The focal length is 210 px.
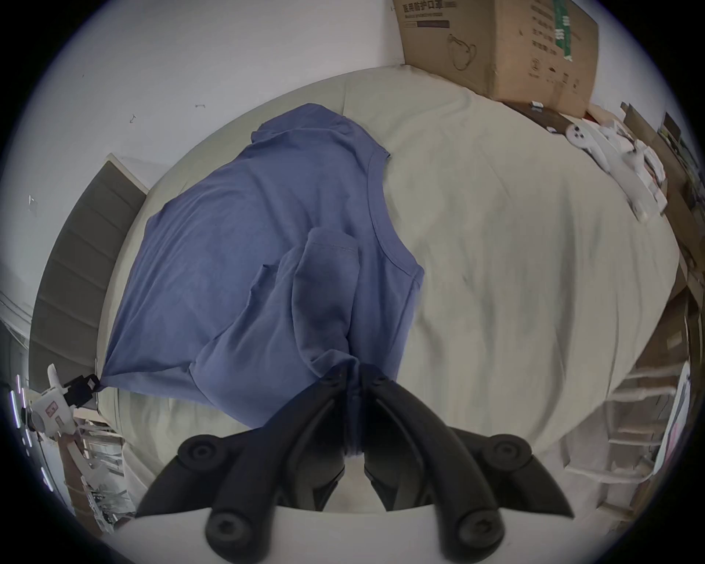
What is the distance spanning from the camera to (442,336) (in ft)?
0.51

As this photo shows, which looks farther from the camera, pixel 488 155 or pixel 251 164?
pixel 251 164

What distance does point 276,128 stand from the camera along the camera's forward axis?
0.31 m

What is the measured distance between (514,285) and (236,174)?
1.444 feet

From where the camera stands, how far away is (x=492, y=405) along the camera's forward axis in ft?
0.41

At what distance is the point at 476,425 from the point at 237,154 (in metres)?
0.64

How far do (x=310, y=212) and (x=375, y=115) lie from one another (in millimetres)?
274

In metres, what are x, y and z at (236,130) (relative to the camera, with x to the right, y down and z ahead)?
(-0.397, -0.520, 0.519)

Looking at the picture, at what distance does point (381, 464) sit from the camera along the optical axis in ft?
0.23

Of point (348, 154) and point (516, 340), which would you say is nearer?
point (516, 340)

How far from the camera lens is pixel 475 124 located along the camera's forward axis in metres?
0.26

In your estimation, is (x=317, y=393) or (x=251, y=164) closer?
(x=317, y=393)

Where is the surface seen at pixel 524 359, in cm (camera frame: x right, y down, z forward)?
(14.6, 6.6, 12.9)

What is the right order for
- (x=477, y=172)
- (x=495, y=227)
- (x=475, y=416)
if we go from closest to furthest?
(x=475, y=416) → (x=495, y=227) → (x=477, y=172)

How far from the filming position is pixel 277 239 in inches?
9.35

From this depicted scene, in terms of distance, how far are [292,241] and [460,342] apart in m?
0.20

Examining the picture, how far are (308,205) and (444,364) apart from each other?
22.6 centimetres

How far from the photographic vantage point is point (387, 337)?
16.2 cm

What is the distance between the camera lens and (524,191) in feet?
0.62

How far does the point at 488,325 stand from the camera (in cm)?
14.9

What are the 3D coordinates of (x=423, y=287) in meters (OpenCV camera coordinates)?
(0.063, 0.004, 0.177)

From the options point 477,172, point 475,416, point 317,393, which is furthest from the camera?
point 477,172

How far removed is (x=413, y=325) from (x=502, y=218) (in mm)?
157
